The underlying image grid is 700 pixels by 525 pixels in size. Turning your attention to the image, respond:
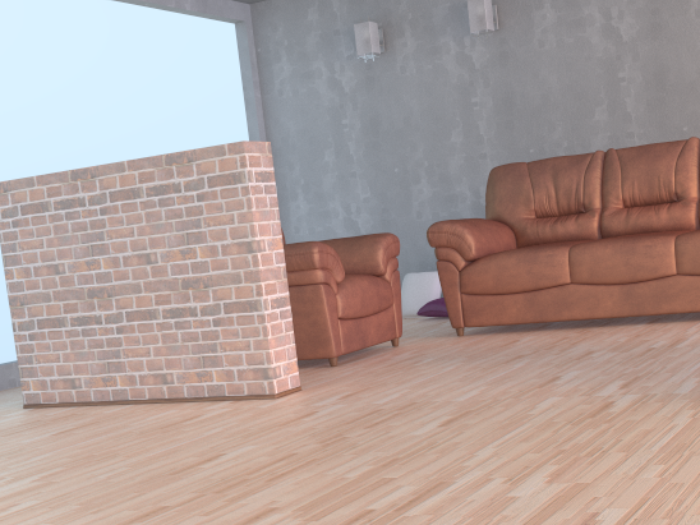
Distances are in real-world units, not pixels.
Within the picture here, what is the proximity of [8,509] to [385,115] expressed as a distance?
572cm

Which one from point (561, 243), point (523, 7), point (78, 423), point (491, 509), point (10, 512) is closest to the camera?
point (491, 509)

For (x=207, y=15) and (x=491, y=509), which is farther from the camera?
(x=207, y=15)

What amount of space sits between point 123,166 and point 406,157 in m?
3.68

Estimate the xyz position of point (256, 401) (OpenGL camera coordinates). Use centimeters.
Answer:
(-39, -57, -464)

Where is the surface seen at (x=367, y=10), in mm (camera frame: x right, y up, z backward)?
(128, 1820, -8390)

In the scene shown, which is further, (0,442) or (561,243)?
(561,243)

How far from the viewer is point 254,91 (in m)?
8.82

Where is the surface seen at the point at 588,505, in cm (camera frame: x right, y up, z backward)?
(51, -52, -239)

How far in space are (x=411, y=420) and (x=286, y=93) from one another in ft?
17.7

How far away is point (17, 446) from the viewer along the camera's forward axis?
418 cm

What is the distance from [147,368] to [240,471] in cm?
186

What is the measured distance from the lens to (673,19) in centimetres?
734

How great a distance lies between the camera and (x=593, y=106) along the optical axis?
7.63 meters

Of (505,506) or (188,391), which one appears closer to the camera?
(505,506)

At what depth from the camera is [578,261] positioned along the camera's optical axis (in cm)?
595

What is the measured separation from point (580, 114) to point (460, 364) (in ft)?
10.4

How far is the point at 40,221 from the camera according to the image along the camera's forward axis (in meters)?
5.19

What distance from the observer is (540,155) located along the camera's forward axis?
25.7 feet

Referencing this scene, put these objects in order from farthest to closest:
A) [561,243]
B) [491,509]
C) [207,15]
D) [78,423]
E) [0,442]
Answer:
1. [207,15]
2. [561,243]
3. [78,423]
4. [0,442]
5. [491,509]

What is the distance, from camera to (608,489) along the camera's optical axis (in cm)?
250

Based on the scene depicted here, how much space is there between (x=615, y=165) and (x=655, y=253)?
996 mm

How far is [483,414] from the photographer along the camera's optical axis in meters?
3.68
